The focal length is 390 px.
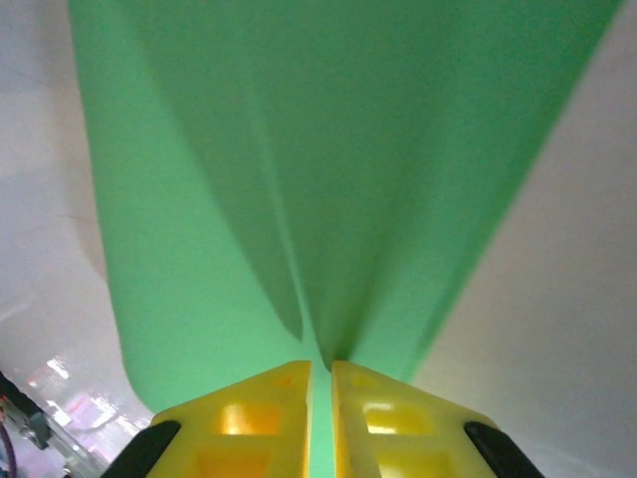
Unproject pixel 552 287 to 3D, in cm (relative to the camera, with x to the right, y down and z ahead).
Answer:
(3.9, 0.8, 6.4)

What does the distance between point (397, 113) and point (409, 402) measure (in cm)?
5.1

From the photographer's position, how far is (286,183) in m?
0.080

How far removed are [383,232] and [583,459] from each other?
0.059 m

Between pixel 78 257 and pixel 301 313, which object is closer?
pixel 301 313

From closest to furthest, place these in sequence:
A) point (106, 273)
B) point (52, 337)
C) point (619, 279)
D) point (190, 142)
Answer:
point (619, 279) < point (190, 142) < point (106, 273) < point (52, 337)

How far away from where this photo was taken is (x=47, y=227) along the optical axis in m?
0.154

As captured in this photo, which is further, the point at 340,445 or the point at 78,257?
the point at 78,257

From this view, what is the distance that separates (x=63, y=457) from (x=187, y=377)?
12.22 inches

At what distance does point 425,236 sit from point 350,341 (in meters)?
0.035

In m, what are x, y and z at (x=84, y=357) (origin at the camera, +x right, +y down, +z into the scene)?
(-0.123, 0.063, 0.206)

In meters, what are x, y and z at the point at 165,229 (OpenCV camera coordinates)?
(-0.043, -0.003, 0.110)

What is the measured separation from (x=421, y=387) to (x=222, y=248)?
5.9 centimetres

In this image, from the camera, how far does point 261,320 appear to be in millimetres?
106

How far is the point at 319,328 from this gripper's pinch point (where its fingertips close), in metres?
0.012

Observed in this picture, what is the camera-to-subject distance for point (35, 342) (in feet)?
0.798

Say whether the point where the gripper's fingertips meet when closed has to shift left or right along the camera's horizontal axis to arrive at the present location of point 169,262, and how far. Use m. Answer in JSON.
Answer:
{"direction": "left", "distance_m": 0.045}

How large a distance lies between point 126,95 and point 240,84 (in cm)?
3.7

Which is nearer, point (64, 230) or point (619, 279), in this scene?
point (619, 279)

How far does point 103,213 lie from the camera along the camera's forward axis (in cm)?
12.6

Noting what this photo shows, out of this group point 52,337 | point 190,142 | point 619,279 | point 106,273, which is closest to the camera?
point 619,279

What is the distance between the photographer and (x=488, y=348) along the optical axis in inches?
2.97

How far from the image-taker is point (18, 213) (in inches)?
6.42

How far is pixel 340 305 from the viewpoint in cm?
8.8

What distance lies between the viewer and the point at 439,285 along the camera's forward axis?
0.242 ft

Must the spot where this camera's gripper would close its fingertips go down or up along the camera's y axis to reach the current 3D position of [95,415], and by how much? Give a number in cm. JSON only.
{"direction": "down", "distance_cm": 8.0}

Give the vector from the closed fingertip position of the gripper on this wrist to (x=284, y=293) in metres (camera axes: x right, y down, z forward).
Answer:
(-0.009, -0.020, 0.003)
